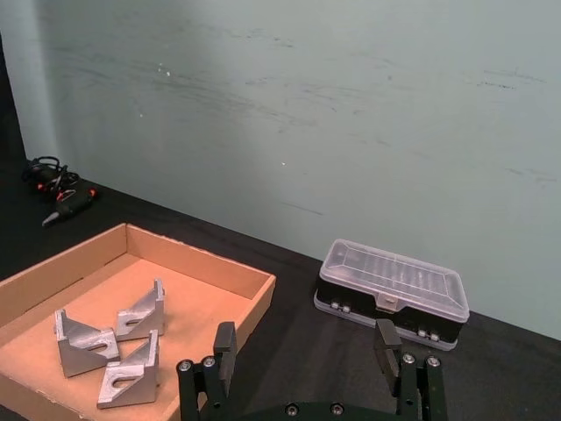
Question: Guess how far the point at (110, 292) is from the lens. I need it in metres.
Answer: 0.358 m

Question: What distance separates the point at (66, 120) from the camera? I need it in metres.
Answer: 0.988 m

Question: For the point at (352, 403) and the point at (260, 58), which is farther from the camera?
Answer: the point at (260, 58)

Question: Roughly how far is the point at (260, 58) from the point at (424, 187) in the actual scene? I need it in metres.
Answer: 0.413 m

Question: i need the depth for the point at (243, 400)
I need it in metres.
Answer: 0.272 m

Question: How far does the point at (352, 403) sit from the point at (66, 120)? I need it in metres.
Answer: 1.062 m

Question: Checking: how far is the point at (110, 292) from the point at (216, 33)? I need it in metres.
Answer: 0.585 m

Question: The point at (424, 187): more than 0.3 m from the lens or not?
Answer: yes

